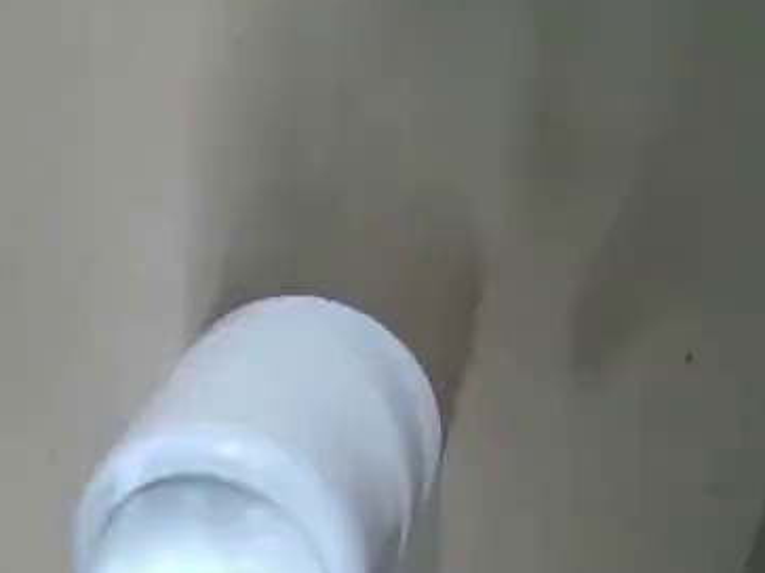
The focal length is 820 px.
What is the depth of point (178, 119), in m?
0.209
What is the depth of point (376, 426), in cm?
16.9
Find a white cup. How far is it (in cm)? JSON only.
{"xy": [258, 498], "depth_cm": 13.5}
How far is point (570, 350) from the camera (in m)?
0.203
